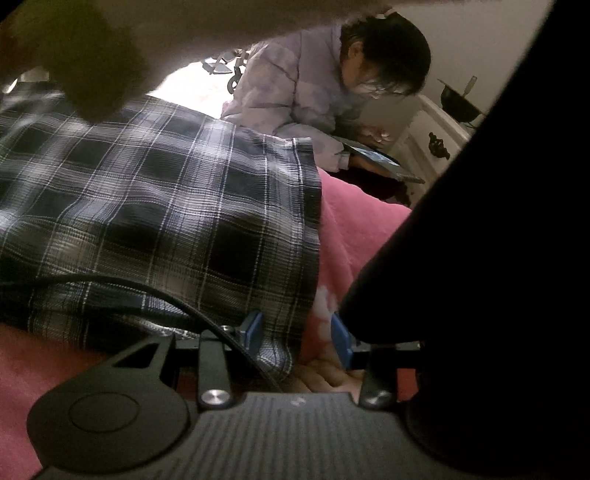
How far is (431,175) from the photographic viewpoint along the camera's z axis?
0.95 m

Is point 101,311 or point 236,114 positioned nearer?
point 101,311

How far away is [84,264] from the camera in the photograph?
0.13 metres

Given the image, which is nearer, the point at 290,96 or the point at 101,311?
the point at 101,311

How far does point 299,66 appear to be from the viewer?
616 millimetres

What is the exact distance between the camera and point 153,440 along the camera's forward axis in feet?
0.14

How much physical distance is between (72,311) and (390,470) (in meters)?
0.16

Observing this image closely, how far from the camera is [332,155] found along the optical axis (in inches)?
30.85

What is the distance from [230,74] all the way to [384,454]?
2059 millimetres

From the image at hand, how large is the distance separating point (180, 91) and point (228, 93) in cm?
32.5

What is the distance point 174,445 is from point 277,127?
2.716 ft

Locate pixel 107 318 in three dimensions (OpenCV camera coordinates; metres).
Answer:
(-0.105, 0.035, 0.126)

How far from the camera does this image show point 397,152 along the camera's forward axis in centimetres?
120.1

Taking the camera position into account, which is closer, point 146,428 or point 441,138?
point 146,428

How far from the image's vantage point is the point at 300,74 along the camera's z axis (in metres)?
0.64

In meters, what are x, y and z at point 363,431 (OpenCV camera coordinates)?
(0.015, 0.039, 0.050)

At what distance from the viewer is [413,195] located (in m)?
1.01

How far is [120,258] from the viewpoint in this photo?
142 mm

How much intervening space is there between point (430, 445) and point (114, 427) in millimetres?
69

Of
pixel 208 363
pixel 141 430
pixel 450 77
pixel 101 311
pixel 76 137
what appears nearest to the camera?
pixel 141 430

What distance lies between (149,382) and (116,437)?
2.3 cm

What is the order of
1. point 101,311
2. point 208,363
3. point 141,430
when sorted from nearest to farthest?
point 141,430 → point 208,363 → point 101,311

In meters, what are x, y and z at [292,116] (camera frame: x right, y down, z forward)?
(-0.009, -0.421, 0.765)
